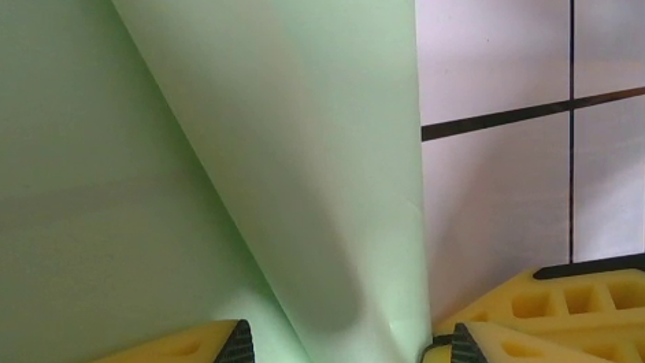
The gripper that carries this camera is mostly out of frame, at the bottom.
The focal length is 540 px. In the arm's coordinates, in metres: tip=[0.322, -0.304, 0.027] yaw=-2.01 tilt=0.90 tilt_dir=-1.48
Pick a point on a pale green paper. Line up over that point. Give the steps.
Pale green paper: at (329, 221)
Spot straight below the gripper: (286, 320)
Error right in the image ≈ 0.011 m
Error up in the image ≈ 0.019 m
Image right, in the arm's axes = (cos(yaw), sin(yaw)) = (cos(-2.01), sin(-2.01)) = (-0.425, -0.905)
Image up, in the arm's axes = (-sin(yaw), cos(yaw)) = (0.905, -0.425)
Move = error right × image right + error up × image up = 0.011 × (-0.425, -0.905) + 0.019 × (0.905, -0.425) = (0.013, -0.018) m
Goal = tip + move = (0.322, -0.304) + (0.013, -0.018) = (0.335, -0.322) m
Length of the move = √(0.013² + (-0.018)²) = 0.022 m
Lined up before the move (within 0.02 m)? 0.022 ≥ 0.02, so no
